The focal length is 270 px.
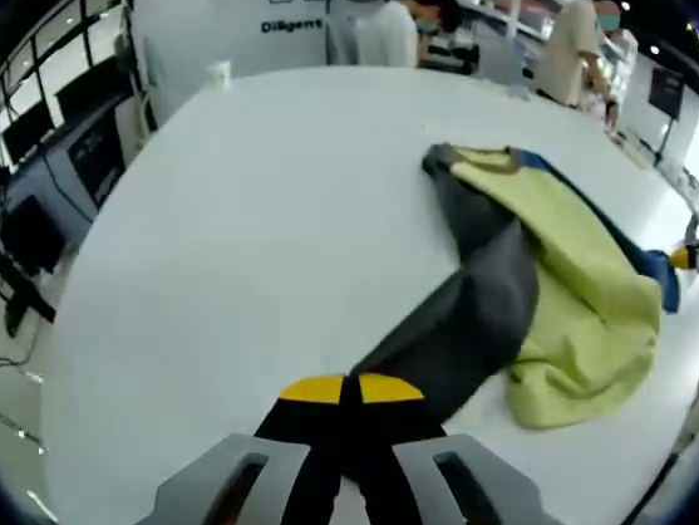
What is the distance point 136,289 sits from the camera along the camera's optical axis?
18.2cm

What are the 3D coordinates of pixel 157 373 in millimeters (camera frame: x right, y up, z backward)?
(-134, -79, -139)

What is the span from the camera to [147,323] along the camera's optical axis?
16.4cm

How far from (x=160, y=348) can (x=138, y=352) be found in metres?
0.019

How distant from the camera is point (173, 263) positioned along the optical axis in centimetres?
21.9

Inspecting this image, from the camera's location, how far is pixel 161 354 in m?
0.151

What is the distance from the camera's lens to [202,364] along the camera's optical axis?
0.158 meters

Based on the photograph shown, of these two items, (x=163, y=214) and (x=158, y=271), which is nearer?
(x=158, y=271)

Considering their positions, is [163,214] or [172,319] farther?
[163,214]

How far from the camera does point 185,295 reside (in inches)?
7.75

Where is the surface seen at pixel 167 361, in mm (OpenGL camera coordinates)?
(-131, -72, -150)

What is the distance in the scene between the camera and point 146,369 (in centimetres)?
13.7

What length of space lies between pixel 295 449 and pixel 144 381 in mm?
152

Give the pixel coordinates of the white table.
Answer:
[265,230]

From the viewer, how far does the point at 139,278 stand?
191 millimetres

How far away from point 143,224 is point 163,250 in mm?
65

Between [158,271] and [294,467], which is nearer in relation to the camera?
[294,467]
